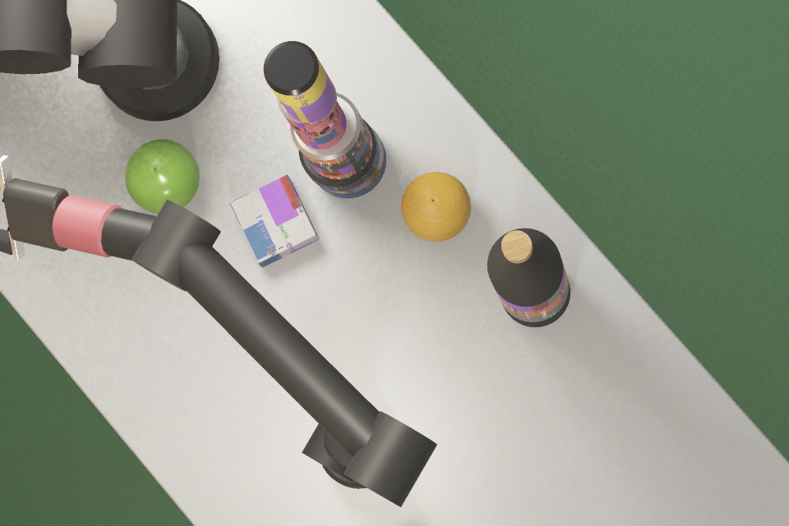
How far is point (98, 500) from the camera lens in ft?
12.561

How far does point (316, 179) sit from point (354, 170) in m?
0.052

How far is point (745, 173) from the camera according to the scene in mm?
3800

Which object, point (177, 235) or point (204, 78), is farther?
point (204, 78)

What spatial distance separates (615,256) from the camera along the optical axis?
12.474 feet

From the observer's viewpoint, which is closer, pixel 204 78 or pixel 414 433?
pixel 414 433

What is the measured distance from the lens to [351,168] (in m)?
2.851

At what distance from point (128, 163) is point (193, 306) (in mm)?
174

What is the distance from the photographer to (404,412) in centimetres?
291.3

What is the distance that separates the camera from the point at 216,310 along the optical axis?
8.275ft

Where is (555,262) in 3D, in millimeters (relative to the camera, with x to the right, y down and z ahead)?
(164, 0, 2721)

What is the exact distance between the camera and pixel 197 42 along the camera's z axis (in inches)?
117.01

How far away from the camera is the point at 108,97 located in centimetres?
297.7

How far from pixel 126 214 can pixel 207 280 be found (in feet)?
0.380

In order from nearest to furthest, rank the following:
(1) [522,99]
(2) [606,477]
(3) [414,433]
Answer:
(3) [414,433]
(2) [606,477]
(1) [522,99]

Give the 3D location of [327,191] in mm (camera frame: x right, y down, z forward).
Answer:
(-74, -78, 2948)

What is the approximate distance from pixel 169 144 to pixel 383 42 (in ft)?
0.873
